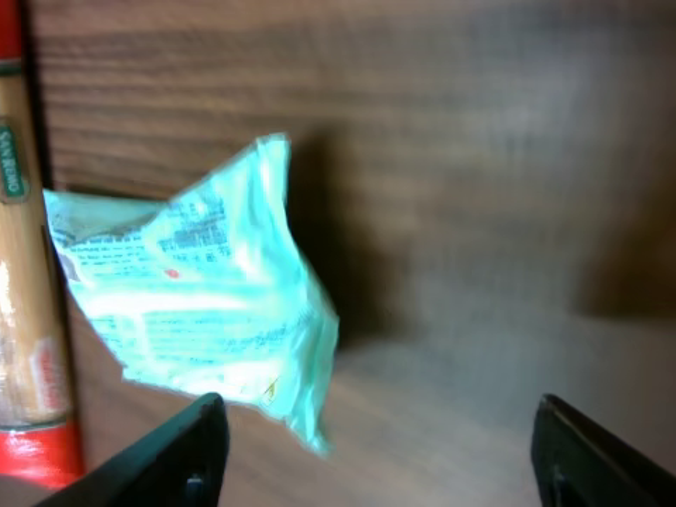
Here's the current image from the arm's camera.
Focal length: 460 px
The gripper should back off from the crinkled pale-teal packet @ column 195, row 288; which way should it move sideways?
Right.

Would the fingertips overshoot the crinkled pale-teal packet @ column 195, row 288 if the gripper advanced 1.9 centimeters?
No.

